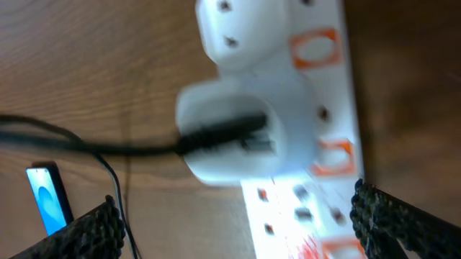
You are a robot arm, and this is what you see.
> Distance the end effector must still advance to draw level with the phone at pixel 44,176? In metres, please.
Approx. 0.179 m.
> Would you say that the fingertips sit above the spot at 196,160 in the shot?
No.
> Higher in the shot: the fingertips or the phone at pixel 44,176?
The phone at pixel 44,176.
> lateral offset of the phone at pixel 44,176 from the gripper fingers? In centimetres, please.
24.5 cm left.
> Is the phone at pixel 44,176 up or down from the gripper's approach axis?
Down.
